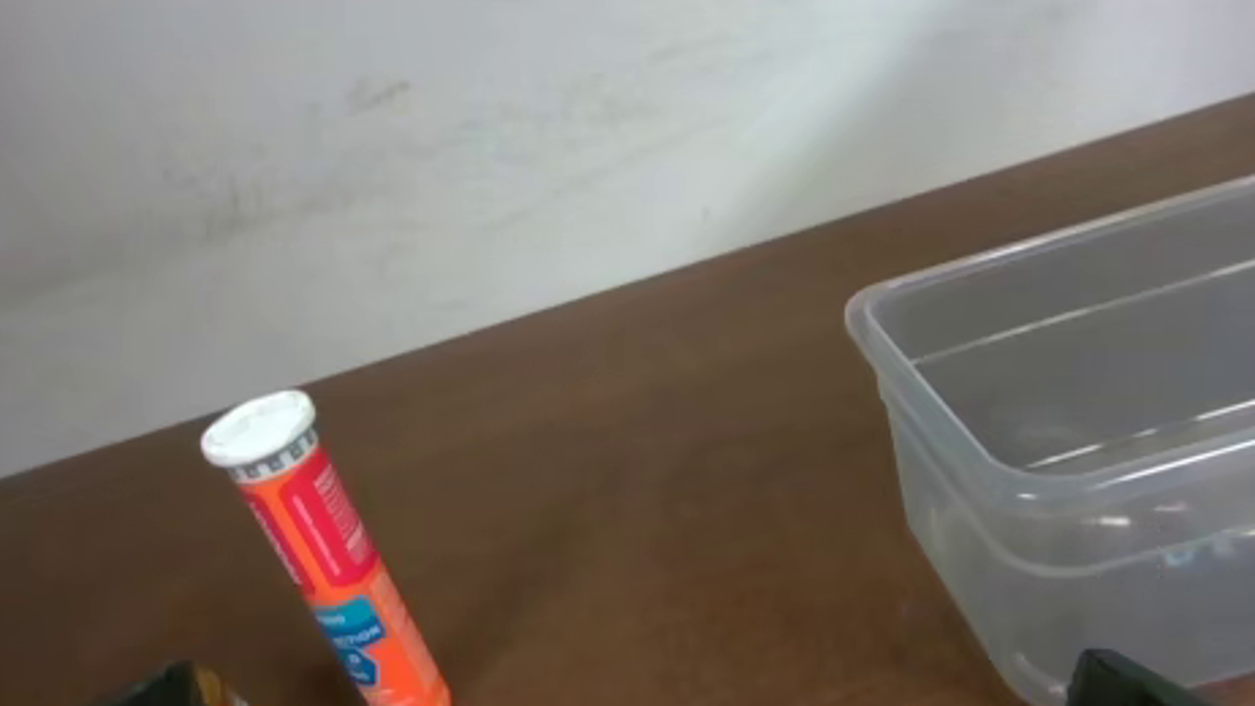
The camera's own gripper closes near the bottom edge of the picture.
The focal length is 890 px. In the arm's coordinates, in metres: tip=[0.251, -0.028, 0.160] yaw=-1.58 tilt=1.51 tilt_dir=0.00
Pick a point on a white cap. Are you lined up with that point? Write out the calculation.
White cap: at (270, 419)
Going straight down, the gripper lands: below the image
Gap right in the image ≈ -0.122 m
Gap up in the image ≈ 0.159 m
Image right, in the arm's axes = (cos(yaw), sin(yaw)) = (cos(-1.58), sin(-1.58)) = (-0.009, -1.000)
Image up, in the arm's axes = (-sin(yaw), cos(yaw)) = (1.000, -0.009)
Move = gap right × image right + gap up × image up = -0.122 × (-0.009, -1.000) + 0.159 × (1.000, -0.009) = (0.160, 0.121) m
Target = tip + move = (0.251, -0.028) + (0.160, 0.121) = (0.411, 0.093) m
Distance to move = √(0.160² + 0.121²) = 0.201 m
Lined up (within 0.02 m)? 0.201 ≥ 0.02, so no
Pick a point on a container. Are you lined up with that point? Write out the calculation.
Container: at (1193, 384)
Going straight down, the gripper lands: below the image
Gap right in the image ≈ 0.191 m
Gap up in the image ≈ 0.238 m
Image right, in the arm's axes = (cos(yaw), sin(yaw)) = (cos(-1.58), sin(-1.58)) = (-0.009, -1.000)
Image up, in the arm's axes = (-sin(yaw), cos(yaw)) = (1.000, -0.009)
Move = gap right × image right + gap up × image up = 0.191 × (-0.009, -1.000) + 0.238 × (1.000, -0.009) = (0.236, -0.193) m
Target = tip + move = (0.251, -0.028) + (0.236, -0.193) = (0.487, -0.221) m
Distance to move = √(0.236² + (-0.193)²) = 0.305 m
Lined up (within 0.02 m)? 0.305 ≥ 0.02, so no
